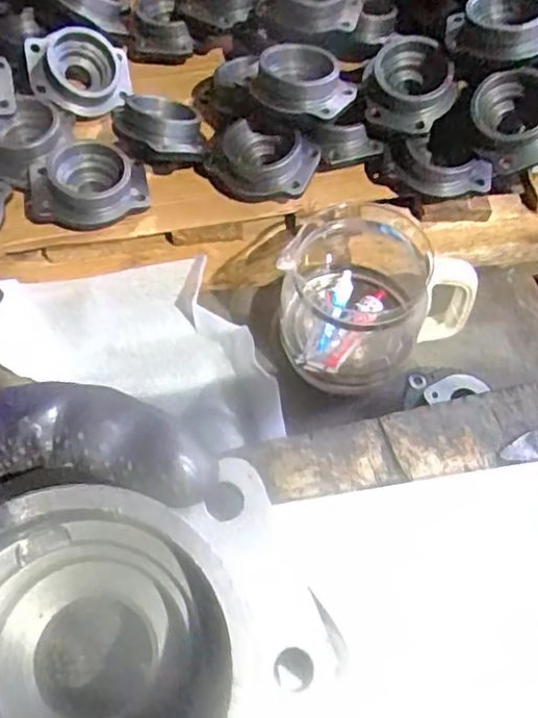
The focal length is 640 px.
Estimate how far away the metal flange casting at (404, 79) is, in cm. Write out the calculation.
Edges: (409, 35), (409, 136)
Actual span: about 10.7 cm
Span in pixels = 136 - 35 = 101 px
Distance from the camera = focal length * actual span / span in pixels = 640 * 10.7 / 101 = 67.8 cm
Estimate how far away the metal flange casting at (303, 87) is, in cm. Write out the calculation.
Edges: (250, 87), (357, 88)
Actual span: about 11.1 cm
Span in pixels = sqrt((357 - 250)^2 + (88 - 87)^2) = 107 px
Distance from the camera = focal length * actual span / span in pixels = 640 * 11.1 / 107 = 66.4 cm
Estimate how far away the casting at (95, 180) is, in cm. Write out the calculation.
Edges: (25, 195), (149, 195)
Actual span: about 13.5 cm
Span in pixels = 149 - 25 = 124 px
Distance from the camera = focal length * actual span / span in pixels = 640 * 13.5 / 124 = 69.7 cm
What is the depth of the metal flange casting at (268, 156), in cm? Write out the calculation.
Edges: (203, 160), (320, 160)
Actual span: about 12.9 cm
Span in pixels = 320 - 203 = 117 px
Distance from the camera = focal length * actual span / span in pixels = 640 * 12.9 / 117 = 70.6 cm
